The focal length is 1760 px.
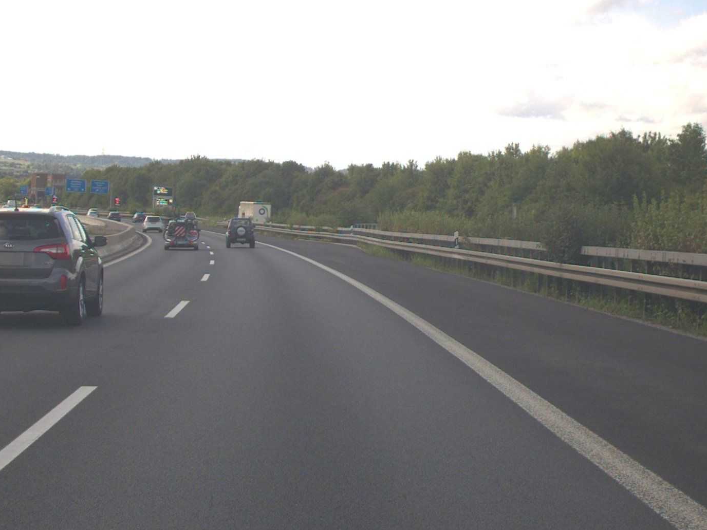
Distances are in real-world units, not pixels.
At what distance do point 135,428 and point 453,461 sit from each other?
283cm

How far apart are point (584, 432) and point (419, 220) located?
6417 centimetres

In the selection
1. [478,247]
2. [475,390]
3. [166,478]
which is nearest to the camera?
[166,478]

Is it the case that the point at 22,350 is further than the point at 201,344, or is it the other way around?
the point at 201,344

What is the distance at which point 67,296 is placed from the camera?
23393mm

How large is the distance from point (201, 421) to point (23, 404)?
1921mm

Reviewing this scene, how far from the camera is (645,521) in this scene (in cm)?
927

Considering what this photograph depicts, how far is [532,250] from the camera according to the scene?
47.9 meters

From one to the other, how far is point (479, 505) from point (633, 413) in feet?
17.0

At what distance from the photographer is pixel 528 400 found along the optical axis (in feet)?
50.9

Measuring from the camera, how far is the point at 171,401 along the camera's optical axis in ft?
48.8

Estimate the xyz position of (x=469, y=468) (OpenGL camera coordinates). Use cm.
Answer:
(74, -128, -1120)

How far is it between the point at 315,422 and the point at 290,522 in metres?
4.37

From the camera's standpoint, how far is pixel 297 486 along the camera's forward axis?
10352mm

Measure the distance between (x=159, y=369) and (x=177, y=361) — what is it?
1.17m

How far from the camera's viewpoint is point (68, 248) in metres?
23.5

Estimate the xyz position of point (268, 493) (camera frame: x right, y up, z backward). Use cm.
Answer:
(-48, -130, -1007)

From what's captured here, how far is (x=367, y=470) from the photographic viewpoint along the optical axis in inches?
433

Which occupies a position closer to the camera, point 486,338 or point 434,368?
point 434,368

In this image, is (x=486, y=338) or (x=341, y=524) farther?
(x=486, y=338)

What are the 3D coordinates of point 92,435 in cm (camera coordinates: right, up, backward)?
(-185, -120, -1249)

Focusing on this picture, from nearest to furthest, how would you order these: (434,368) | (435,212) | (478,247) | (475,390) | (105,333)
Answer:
(475,390)
(434,368)
(105,333)
(478,247)
(435,212)

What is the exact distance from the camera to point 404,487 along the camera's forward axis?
10.3 meters
